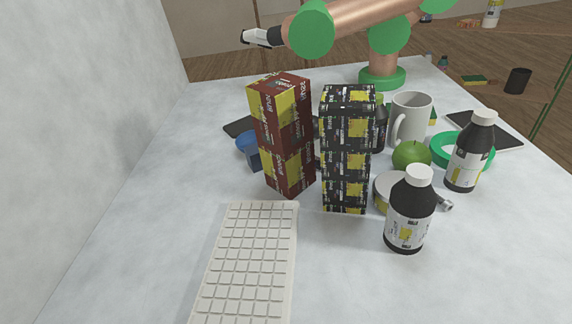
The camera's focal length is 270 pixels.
Check if the box at (346, 145) is closer to camera than the surface at (467, 191). Answer yes or no.
Answer: yes
how much further back is the surface at (255, 76) compared to the bolt at (444, 203)
Answer in m.
Answer: About 0.564 m.
The surface at (370, 68) is it farther from camera than the bottle at (410, 210)? Answer yes or no.
Answer: yes
Need depth of the surface at (275, 211) from the camera. Answer in m.
Answer: I'd say 0.465 m.
How far is the bolt at (444, 203) away from the surface at (404, 310) in m?
Answer: About 0.188 m.
For this image, determine the depth of the surface at (517, 255). Answer in m.
Answer: That's 0.375 m.
How far back from the lens is the surface at (404, 310) in m?
Answer: Its depth is about 0.339 m.
Distance of the surface at (119, 293) from the lens in m?
Answer: Estimated at 0.400 m.
